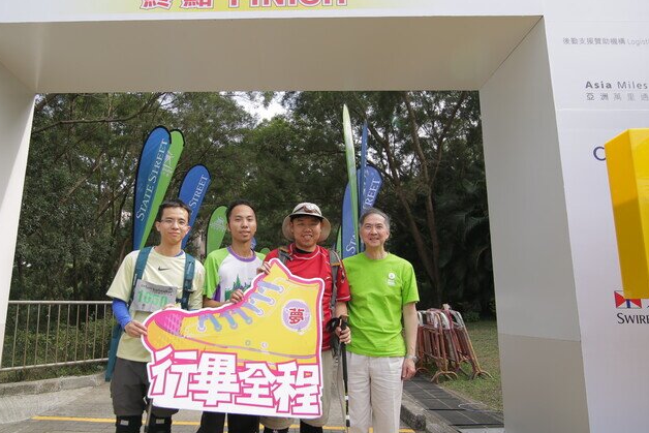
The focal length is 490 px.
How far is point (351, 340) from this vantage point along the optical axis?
328cm

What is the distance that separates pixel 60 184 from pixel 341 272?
9.55m

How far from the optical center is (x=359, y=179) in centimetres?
732

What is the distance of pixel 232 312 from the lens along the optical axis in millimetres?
2878

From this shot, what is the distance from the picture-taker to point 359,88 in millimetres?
5655

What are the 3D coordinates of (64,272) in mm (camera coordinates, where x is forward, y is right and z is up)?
(11948, -6654, -1422)

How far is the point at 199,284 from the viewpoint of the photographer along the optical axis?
3.11 m

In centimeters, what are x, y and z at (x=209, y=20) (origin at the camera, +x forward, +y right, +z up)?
(435, -104, 175)

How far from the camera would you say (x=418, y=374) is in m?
8.62

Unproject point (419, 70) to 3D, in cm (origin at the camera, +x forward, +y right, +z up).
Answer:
(530, 96, 152)

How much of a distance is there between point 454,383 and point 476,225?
11.7 m

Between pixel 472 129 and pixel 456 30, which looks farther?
pixel 472 129

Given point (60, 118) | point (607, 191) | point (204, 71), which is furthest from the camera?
point (60, 118)

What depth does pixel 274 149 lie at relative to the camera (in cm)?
1936

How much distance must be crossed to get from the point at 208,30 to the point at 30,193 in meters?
7.56

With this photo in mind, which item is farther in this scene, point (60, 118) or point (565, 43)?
point (60, 118)

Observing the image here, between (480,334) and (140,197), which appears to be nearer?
(140,197)

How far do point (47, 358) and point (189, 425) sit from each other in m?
2.99

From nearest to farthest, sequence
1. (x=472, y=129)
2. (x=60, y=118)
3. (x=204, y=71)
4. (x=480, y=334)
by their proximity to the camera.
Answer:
(x=204, y=71) < (x=60, y=118) < (x=480, y=334) < (x=472, y=129)

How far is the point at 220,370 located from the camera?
2738 mm

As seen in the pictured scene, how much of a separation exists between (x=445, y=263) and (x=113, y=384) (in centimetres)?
1723

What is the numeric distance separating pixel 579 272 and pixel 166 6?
4.08 metres

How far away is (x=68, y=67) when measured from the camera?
16.4 feet
